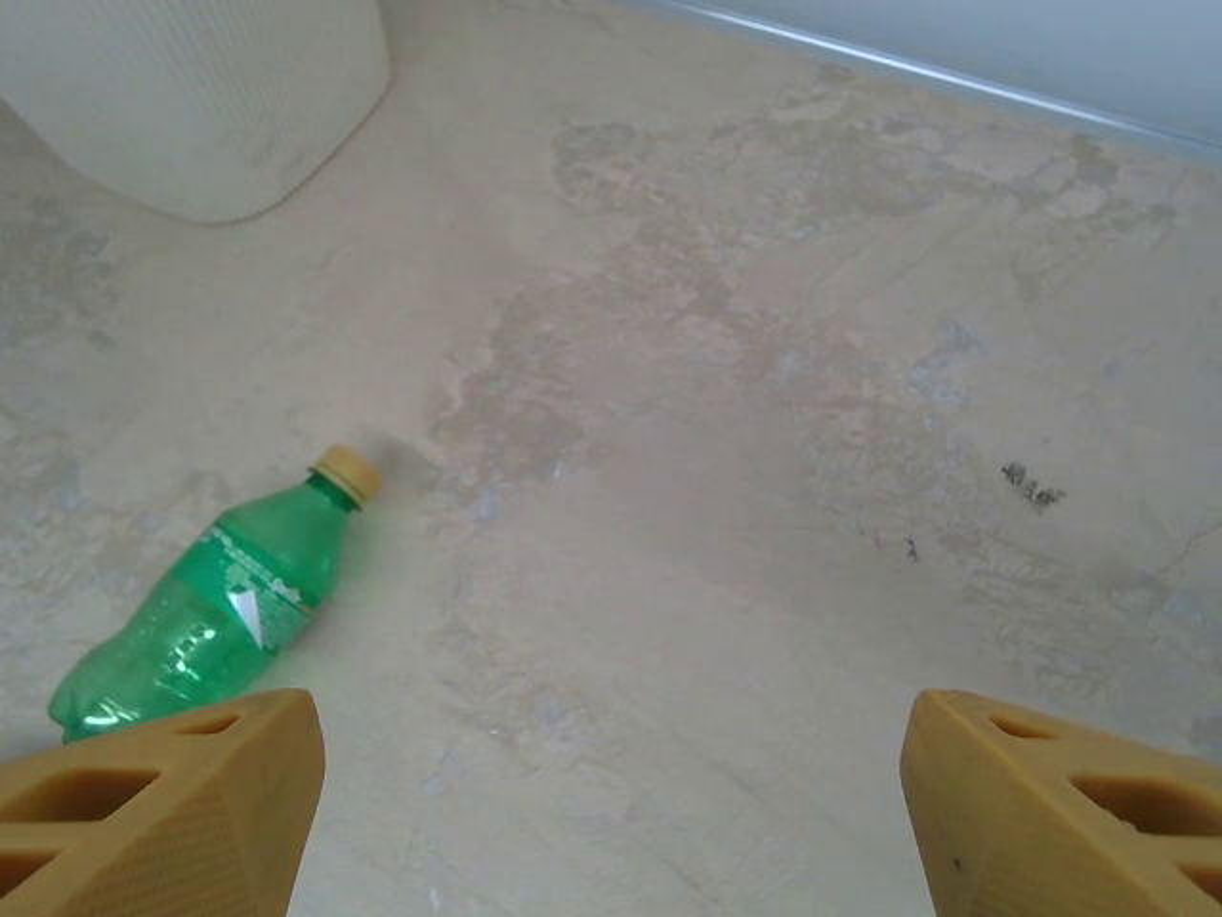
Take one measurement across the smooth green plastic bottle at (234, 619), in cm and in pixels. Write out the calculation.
Actual size ~ 5.8 cm
Endpoints: (177, 562), (273, 658)
Size in the image = sqrt((273 - 177)**2 + (658 - 562)**2) = 136 px
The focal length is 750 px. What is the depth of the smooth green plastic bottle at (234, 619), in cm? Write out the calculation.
Distance = focal length * actual size / size in the image = 750 * 5.8 / 136 = 32.0 cm
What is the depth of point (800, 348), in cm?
42.5
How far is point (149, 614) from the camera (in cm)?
31.5
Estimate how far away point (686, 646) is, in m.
0.354
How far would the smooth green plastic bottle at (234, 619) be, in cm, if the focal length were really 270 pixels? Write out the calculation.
Distance = focal length * actual size / size in the image = 270 * 5.8 / 136 = 11.5 cm
